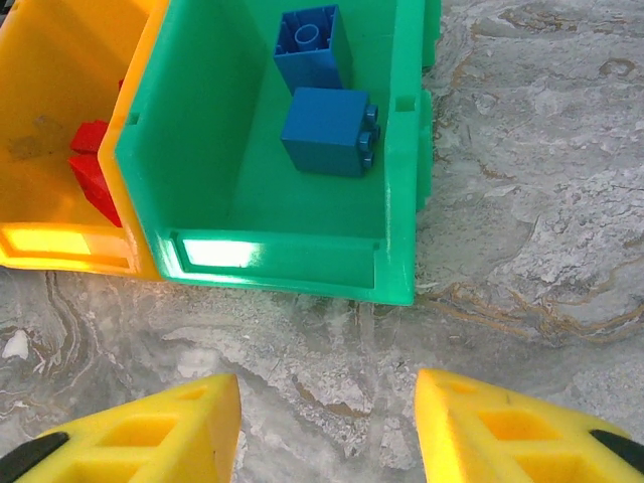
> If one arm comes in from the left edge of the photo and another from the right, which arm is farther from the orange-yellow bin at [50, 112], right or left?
right
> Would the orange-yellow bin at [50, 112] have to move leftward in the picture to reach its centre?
no
